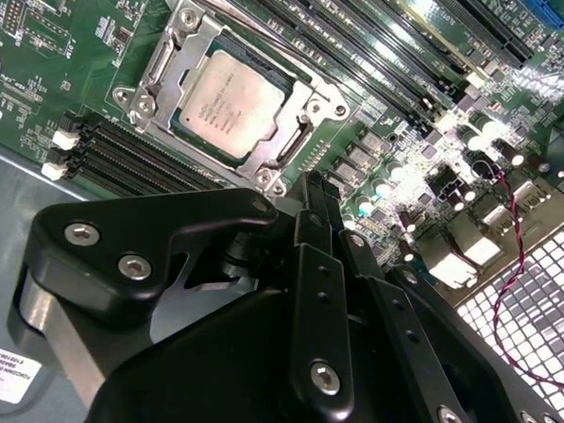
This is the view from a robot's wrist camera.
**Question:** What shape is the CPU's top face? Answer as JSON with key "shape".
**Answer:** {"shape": "roughly square with rounded corners"}

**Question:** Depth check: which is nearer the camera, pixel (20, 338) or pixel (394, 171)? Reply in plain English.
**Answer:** Pixel (20, 338) sits closer.

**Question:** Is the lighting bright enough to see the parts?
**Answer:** Yes, the scene is brightly lit, with some glare on shiny parts.

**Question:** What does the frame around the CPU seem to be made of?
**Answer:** It seems to be made of silvery metal.

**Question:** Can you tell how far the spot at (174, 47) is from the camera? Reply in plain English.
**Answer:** Somewhere near 16.9 cm.

